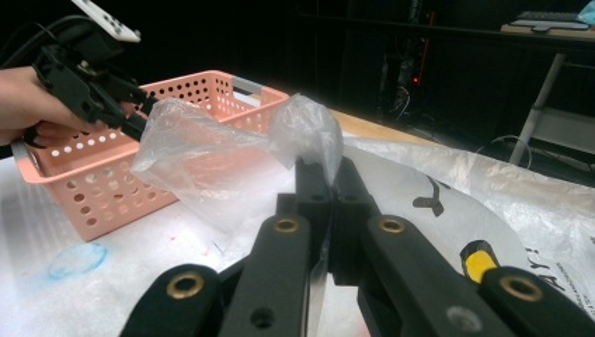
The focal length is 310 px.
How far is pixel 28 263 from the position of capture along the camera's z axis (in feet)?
0.933

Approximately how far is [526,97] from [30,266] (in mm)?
1761

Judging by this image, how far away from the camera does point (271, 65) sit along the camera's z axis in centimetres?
148.6

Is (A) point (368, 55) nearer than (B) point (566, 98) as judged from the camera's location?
No

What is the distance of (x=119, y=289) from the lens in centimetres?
25.7

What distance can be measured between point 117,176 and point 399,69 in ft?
6.186

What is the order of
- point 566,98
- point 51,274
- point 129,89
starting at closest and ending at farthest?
point 51,274 < point 129,89 < point 566,98

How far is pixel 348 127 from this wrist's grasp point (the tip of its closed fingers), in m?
0.453

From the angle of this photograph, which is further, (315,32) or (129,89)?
(315,32)

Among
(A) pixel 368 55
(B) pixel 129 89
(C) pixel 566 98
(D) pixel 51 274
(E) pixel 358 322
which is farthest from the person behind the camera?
(A) pixel 368 55

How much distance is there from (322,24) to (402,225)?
135.4 cm

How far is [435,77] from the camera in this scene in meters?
1.852

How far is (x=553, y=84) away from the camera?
50.70 inches

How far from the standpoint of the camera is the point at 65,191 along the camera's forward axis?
0.887 feet

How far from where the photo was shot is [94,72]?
0.304 metres

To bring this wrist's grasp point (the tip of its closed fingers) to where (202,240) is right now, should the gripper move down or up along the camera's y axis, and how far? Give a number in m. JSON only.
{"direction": "down", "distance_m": 0.066}

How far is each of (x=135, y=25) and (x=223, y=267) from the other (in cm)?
111.6

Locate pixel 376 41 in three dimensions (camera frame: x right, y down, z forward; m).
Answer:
(0.455, -0.723, 1.734)

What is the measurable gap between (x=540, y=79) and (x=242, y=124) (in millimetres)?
1517

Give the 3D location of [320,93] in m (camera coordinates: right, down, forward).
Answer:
(0.125, -0.397, 1.616)

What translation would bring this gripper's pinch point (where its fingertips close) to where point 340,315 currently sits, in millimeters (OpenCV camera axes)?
(24, 104, 116)

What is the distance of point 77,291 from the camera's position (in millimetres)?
257

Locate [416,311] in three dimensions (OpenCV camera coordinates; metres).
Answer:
(0.020, 0.024, 0.051)

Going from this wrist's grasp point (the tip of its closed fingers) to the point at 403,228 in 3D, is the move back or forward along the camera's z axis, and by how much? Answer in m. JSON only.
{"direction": "back", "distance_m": 0.040}

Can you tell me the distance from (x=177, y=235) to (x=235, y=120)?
14.5 centimetres

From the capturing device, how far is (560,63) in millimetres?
1214

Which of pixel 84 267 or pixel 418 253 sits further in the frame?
pixel 84 267
